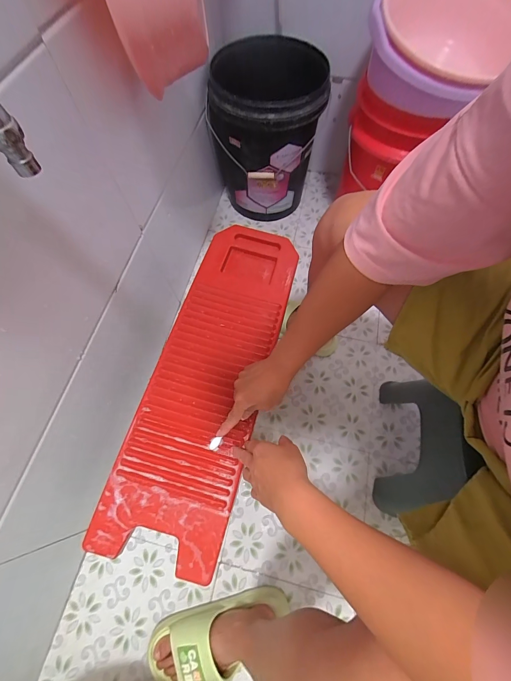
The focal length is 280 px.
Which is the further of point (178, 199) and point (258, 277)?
point (178, 199)

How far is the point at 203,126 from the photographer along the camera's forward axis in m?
0.827

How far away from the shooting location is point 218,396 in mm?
489

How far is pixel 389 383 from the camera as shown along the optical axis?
76.2 cm

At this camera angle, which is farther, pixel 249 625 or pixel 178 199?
pixel 178 199

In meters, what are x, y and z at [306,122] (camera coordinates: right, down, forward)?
(0.131, -0.560, 0.720)

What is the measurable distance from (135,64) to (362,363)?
772mm

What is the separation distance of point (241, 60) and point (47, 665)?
4.915 ft

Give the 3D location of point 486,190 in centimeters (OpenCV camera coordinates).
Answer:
(16.3, -10.6, 19.8)

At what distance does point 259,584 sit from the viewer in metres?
0.601

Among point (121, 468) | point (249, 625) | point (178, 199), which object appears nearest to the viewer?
point (121, 468)

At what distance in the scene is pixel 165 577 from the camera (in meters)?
0.612

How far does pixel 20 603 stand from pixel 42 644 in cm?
12.2

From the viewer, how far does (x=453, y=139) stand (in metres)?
0.208

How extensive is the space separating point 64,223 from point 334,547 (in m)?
0.527

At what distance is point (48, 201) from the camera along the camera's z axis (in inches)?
15.11

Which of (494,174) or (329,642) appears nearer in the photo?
(494,174)

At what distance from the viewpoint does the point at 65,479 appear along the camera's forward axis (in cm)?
64.0

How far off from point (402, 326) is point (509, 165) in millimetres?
253

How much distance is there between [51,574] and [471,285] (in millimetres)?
900

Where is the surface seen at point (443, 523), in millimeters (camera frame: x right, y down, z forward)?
(240, 233, 357)

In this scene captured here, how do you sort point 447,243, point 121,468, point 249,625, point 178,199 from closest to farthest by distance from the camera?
point 447,243 → point 121,468 → point 249,625 → point 178,199

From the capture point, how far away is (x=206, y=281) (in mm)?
578
